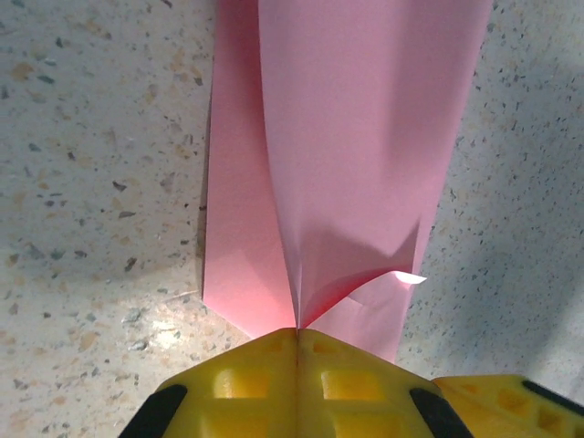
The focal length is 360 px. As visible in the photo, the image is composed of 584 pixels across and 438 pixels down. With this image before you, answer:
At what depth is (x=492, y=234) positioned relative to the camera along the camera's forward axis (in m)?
0.18

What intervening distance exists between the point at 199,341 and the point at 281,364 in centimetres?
5.3

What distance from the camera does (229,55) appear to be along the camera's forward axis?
90 mm

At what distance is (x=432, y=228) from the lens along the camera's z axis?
0.509 feet

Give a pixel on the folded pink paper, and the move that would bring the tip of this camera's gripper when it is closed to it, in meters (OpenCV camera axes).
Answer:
(356, 137), offset (0.020, -0.061, 0.025)

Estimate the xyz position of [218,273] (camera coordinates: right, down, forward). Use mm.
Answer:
(-23, 17, 110)

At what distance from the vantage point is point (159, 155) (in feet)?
0.29

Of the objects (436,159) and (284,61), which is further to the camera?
(436,159)

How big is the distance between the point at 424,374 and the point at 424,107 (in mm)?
148

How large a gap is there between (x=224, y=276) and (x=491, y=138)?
0.417 feet

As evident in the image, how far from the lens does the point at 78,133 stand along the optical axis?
80 millimetres

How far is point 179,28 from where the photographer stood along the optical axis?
3.24 inches

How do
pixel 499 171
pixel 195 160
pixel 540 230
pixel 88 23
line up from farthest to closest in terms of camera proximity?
1. pixel 540 230
2. pixel 499 171
3. pixel 195 160
4. pixel 88 23

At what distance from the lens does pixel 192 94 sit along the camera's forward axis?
0.290 ft

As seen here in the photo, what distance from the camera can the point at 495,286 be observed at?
0.20 metres

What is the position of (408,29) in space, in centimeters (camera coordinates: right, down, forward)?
(3.7, -6.1, 11.3)

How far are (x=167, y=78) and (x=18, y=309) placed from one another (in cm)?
6.7

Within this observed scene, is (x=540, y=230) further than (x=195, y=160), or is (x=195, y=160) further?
(x=540, y=230)
